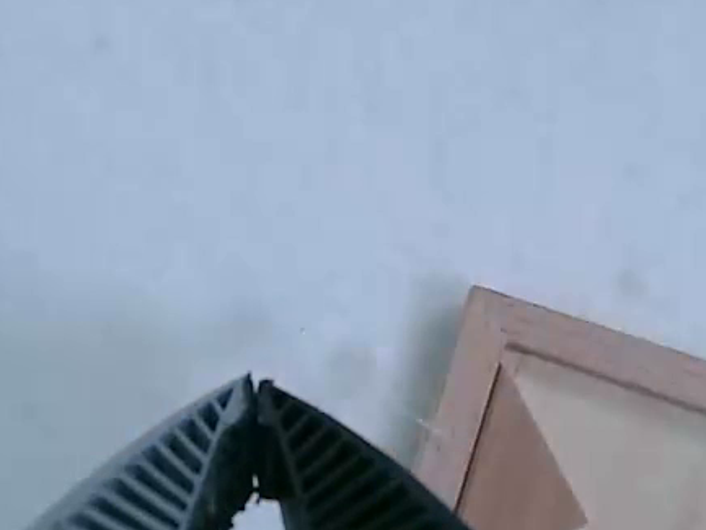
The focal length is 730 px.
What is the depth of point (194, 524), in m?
0.096
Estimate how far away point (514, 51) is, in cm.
17.7
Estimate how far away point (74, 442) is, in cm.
16.9
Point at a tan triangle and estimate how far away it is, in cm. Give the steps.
Pixel: (517, 501)
Endpoints: (463, 489), (546, 444)
Apparent size = √((546 - 463)² + (489 - 444)²) = 94 px
Actual size ≈ 2.0 cm
Depth = focal length · actual size / apparent size = 730 · 2.0 / 94 = 15.5 cm
